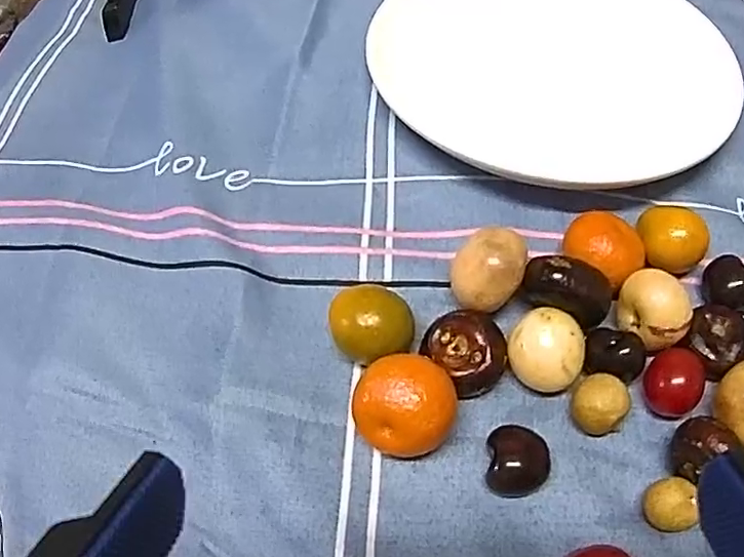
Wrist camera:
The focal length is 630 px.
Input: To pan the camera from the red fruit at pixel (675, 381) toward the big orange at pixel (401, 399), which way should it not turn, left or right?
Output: right
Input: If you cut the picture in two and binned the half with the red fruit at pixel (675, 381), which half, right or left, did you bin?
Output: right
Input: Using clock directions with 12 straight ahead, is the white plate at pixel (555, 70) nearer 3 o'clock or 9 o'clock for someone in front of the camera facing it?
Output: 9 o'clock
